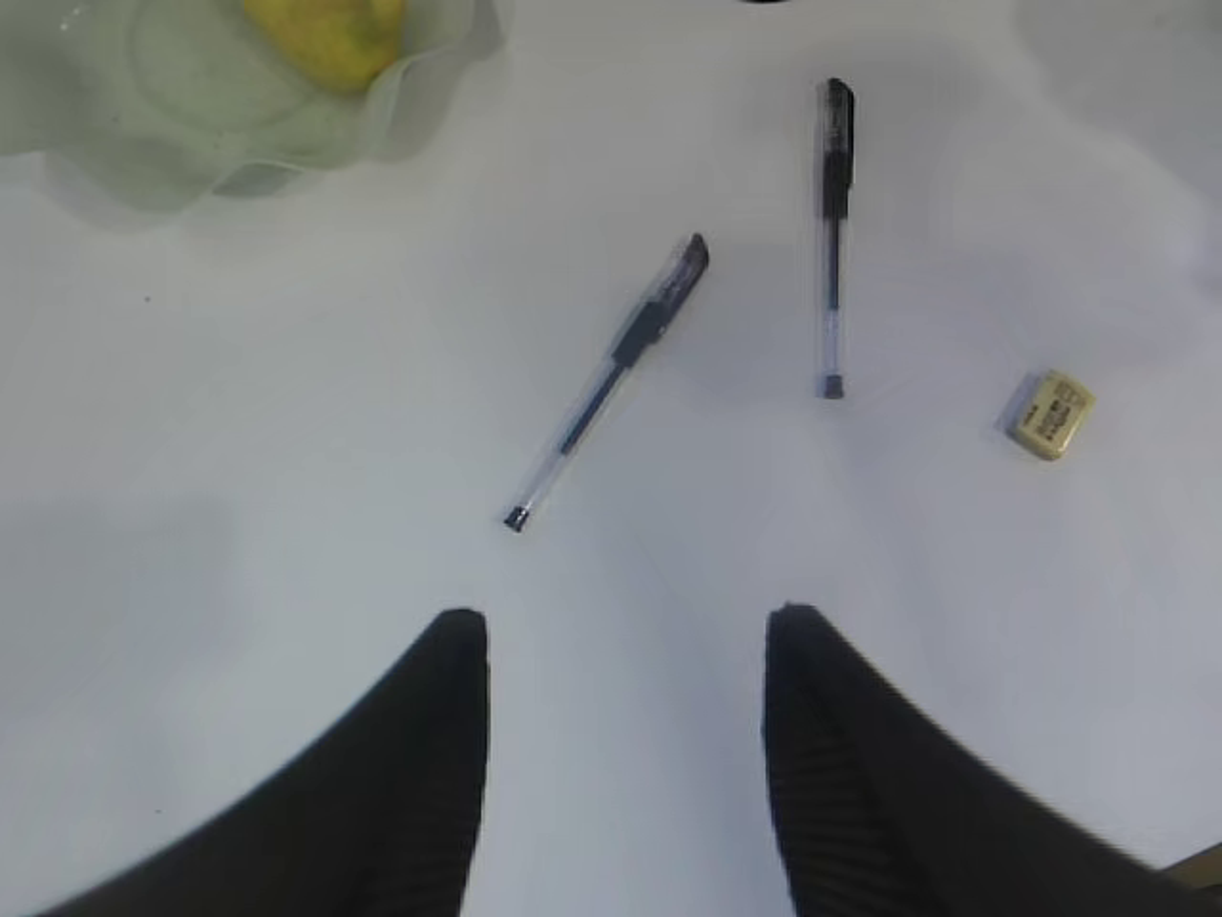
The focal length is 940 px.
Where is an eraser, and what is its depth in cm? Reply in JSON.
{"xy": [1049, 413], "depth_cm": 39.6}
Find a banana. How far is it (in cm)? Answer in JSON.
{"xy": [329, 35], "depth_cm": 37.6}
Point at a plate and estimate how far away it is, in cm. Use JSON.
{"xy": [115, 134], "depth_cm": 40.6}
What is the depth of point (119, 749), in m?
0.351
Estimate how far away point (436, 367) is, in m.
0.394
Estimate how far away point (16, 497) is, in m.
0.370
